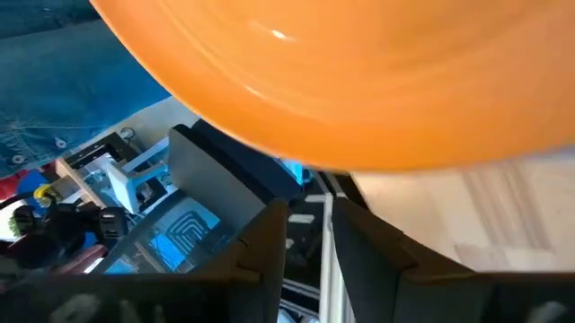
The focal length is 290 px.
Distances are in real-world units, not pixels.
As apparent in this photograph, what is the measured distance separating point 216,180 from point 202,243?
34.5cm

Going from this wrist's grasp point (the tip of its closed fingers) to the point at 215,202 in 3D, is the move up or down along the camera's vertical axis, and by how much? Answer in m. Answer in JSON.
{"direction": "down", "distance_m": 0.123}

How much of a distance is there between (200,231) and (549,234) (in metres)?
1.10

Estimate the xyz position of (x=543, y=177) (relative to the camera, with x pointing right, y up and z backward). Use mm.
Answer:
(104, -6, -117)

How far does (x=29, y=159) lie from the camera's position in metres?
0.45

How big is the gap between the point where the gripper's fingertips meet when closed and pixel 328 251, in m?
0.11

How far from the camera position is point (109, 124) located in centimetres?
52.0

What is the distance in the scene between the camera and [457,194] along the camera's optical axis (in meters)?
0.15

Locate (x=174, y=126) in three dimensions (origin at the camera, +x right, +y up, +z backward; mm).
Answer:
(-329, 103, -856)

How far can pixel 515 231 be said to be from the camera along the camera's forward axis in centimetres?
14.4

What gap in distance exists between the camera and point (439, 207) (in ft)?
0.54

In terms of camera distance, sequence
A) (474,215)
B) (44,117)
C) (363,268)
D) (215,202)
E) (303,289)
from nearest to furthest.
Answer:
(363,268)
(474,215)
(303,289)
(44,117)
(215,202)

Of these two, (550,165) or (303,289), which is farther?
(303,289)

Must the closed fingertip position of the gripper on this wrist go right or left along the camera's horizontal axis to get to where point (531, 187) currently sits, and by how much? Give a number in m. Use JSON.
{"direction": "right", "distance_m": 0.094}

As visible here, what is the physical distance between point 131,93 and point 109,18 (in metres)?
0.43

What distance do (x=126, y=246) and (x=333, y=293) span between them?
97.5 centimetres

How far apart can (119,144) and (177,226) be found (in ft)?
5.49

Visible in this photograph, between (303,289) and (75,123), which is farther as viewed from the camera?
(75,123)

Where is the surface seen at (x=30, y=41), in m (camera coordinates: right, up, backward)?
(-0.374, 0.176, -0.421)

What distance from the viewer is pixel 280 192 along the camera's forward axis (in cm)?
87.0

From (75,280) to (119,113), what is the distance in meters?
0.57

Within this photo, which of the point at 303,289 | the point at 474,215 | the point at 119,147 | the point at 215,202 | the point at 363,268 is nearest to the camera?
the point at 363,268

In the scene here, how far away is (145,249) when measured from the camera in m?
1.01

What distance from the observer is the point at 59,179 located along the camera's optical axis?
170.6 cm

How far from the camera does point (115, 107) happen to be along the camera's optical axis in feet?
1.65

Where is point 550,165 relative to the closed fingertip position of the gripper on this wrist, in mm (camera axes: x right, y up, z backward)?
(95, 17, -6)

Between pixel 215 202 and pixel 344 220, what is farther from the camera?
pixel 215 202
